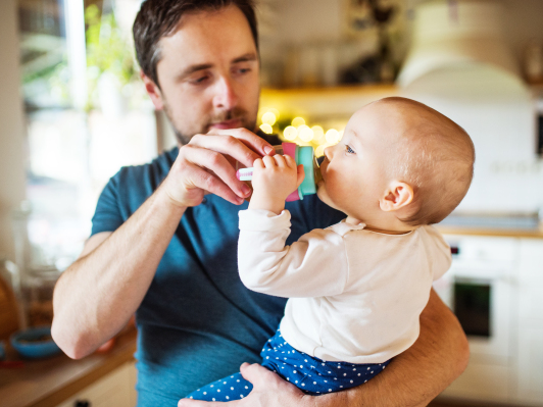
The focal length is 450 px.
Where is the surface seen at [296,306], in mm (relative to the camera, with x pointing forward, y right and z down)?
(907, 51, 208)

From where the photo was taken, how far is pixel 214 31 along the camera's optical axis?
1.11 meters

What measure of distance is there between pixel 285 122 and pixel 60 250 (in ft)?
7.05

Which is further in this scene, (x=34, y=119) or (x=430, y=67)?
(x=430, y=67)

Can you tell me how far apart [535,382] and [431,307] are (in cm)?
241

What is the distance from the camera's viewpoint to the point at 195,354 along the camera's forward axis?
3.47 feet

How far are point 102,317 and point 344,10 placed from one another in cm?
370

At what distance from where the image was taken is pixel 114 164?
9.78 feet

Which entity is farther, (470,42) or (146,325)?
(470,42)

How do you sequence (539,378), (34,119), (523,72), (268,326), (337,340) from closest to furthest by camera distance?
(337,340) → (268,326) → (34,119) → (539,378) → (523,72)

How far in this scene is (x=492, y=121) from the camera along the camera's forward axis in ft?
11.6

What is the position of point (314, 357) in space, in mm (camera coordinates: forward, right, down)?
(853, 83, 293)

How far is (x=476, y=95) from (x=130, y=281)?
3.40 m

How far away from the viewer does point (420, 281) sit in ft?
2.86

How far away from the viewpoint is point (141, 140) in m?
3.15

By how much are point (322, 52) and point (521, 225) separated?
2.10m

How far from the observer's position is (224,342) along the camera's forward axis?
40.8 inches

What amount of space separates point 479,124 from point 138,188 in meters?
3.18

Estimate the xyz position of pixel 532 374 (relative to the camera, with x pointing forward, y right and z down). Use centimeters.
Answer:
(293, 171, 112)

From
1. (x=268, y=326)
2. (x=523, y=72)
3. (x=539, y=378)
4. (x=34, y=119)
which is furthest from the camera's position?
(x=523, y=72)

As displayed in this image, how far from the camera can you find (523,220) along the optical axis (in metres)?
3.36

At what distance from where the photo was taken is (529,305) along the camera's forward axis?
9.52ft

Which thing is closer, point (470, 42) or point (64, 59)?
point (64, 59)
